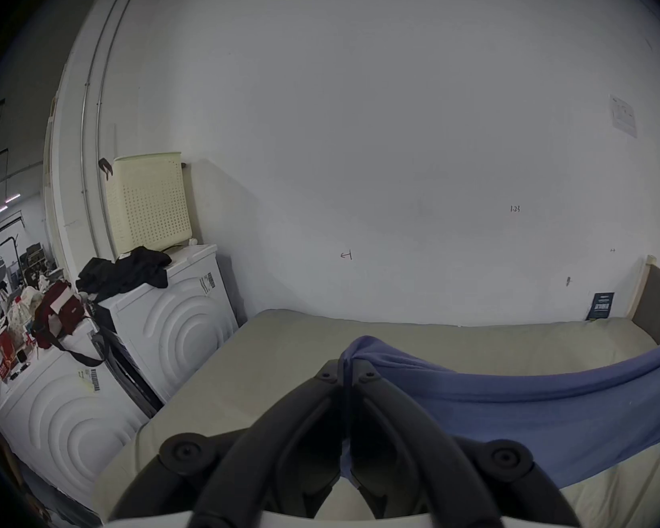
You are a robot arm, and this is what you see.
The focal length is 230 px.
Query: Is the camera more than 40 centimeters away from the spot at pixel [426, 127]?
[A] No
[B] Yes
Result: [B] Yes
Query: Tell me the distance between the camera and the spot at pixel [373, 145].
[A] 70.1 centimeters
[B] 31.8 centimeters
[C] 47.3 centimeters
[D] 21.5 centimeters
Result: [A] 70.1 centimeters
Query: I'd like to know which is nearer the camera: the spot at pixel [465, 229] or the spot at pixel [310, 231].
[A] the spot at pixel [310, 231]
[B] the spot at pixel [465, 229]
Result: [B] the spot at pixel [465, 229]
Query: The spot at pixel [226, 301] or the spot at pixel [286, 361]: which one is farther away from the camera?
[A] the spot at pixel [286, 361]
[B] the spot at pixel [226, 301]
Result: [B] the spot at pixel [226, 301]
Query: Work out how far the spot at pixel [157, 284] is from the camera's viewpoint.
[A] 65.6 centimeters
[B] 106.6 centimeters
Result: [A] 65.6 centimeters
